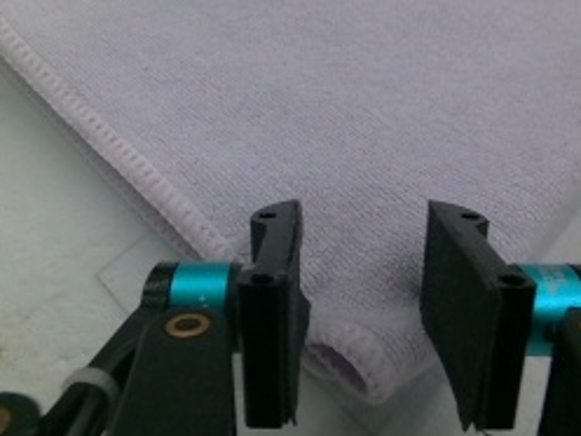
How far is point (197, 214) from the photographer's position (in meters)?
0.10

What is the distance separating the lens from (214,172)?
10.9 cm

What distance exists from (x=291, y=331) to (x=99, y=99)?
7.8cm

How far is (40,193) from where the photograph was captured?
0.443 ft

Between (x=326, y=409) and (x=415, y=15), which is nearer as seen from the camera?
(x=326, y=409)

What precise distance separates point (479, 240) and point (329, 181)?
0.04m

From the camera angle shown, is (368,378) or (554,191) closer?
(368,378)

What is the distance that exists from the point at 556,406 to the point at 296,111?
0.274ft

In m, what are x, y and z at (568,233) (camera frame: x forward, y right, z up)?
(0.123, 0.069, -0.004)

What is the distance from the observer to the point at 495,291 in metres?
0.07

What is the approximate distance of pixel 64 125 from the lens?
0.401 ft

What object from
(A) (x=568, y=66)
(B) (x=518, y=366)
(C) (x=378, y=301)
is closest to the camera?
(B) (x=518, y=366)

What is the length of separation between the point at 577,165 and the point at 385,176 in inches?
1.87

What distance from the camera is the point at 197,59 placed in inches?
5.23

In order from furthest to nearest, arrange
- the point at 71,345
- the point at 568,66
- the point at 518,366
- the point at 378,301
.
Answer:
1. the point at 568,66
2. the point at 71,345
3. the point at 378,301
4. the point at 518,366

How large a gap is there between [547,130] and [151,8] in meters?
0.11

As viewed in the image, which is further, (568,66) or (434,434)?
(568,66)

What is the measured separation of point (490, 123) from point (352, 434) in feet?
0.26

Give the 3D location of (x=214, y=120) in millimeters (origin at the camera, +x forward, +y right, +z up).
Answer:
(120, -18, 23)

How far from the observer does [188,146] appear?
0.373ft

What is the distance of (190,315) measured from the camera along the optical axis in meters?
0.07

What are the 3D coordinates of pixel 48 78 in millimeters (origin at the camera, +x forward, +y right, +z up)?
(118, -55, 32)

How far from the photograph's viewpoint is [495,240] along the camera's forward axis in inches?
3.98
